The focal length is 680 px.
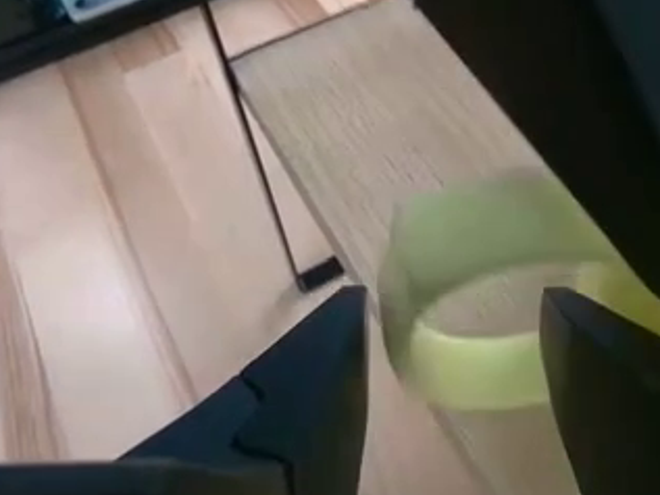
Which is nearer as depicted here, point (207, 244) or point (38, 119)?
point (207, 244)

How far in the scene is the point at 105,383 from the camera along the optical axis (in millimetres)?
323

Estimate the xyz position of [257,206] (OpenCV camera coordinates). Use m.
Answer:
(-0.037, -0.022, 0.363)

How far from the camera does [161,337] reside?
33.1 cm

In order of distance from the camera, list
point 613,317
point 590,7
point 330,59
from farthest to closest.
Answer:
point 330,59, point 613,317, point 590,7

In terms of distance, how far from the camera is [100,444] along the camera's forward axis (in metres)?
0.31

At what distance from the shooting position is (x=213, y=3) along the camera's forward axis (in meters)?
0.45

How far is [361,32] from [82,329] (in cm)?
20.9

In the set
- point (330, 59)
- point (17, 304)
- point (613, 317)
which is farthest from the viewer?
point (17, 304)

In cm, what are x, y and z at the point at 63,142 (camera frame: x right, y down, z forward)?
(-15.1, -6.1, 40.3)

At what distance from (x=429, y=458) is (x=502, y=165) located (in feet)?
0.51

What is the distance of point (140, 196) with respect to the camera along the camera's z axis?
1.232 feet

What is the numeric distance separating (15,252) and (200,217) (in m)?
0.10

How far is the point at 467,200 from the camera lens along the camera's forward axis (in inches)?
3.46

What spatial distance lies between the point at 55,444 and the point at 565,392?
271mm

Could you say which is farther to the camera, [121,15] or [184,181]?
[121,15]

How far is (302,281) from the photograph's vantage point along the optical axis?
33.5cm

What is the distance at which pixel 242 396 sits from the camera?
70 millimetres

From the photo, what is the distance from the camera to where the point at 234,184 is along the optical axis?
1.220 feet

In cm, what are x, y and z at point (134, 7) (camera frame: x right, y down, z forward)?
(-12.3, -15.3, 43.4)

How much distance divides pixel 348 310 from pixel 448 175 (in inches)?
3.65

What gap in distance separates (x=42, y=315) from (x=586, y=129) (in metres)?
0.34

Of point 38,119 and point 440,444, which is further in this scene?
point 38,119
